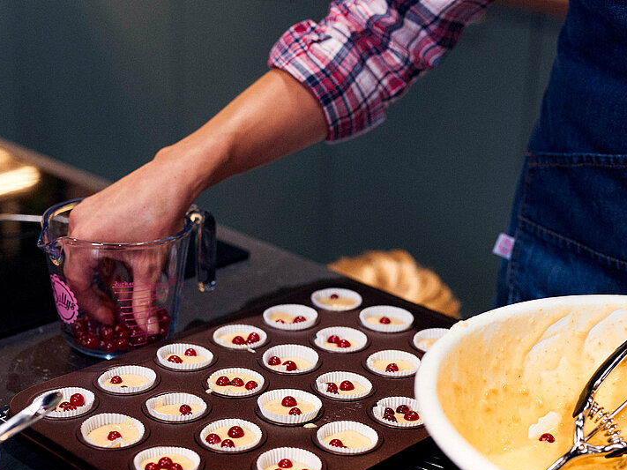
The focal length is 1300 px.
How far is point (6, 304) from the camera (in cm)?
125.2
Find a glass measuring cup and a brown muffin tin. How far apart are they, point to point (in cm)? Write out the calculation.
Glass measuring cup: at (122, 282), depth: about 114.9 cm
Brown muffin tin: at (246, 410), depth: about 107.6 cm
Offset across the image: about 15.8 cm
Depth offset = 114.9 - 107.6 = 7.3 cm
Distance = sqrt(offset across the image^2 + depth offset^2) = sqrt(15.8^2 + 7.3^2) = 17.4 cm
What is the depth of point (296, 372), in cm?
114.5
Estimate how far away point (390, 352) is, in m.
1.187
